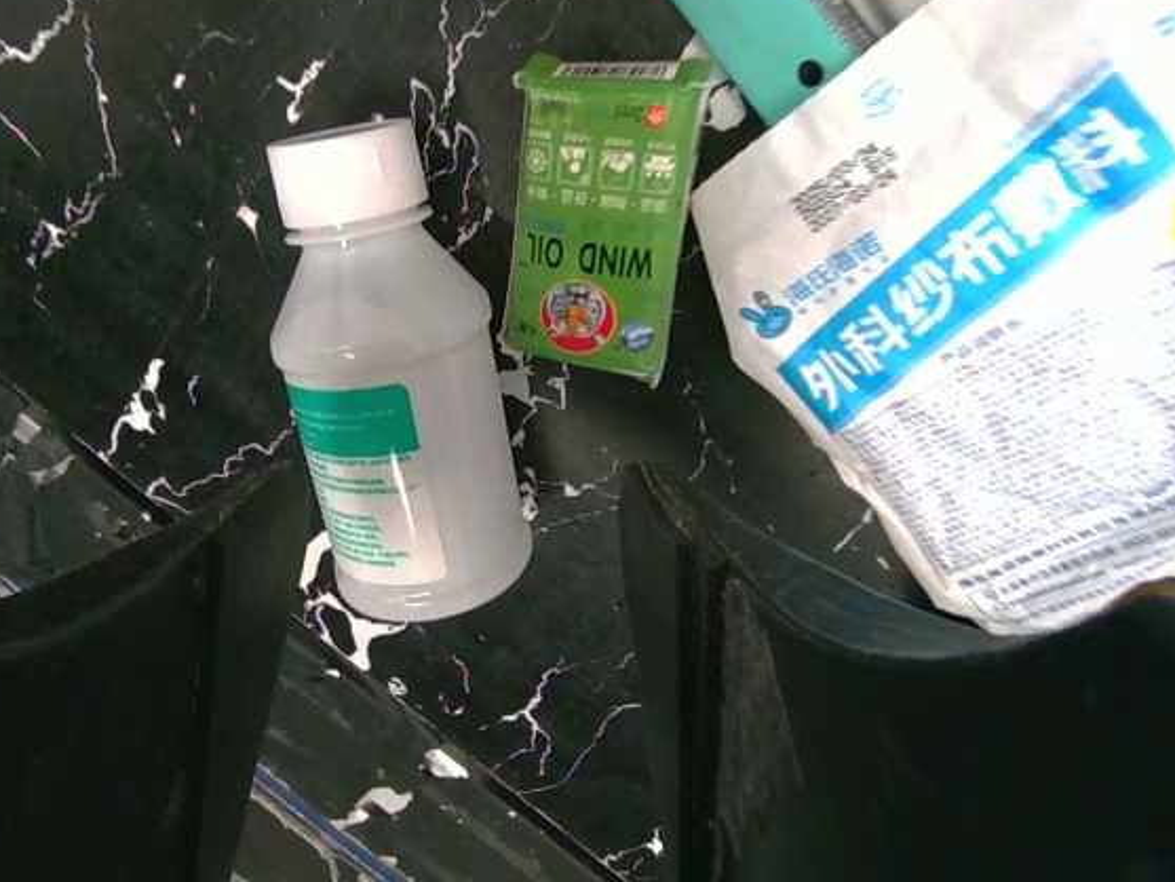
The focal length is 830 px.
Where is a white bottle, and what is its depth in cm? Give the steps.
Pixel: (382, 344)
Edge pixels: (341, 129), (439, 617)
Size in pixels = √((439 - 341)² + (617 - 129)²) = 498 px
Real size ≈ 9.9 cm
Distance from the camera = focal length × real size / size in pixels = 830 × 9.9 / 498 = 16.5 cm
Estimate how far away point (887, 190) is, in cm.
13.9
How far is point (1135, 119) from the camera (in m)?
0.118
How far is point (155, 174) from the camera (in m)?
0.202
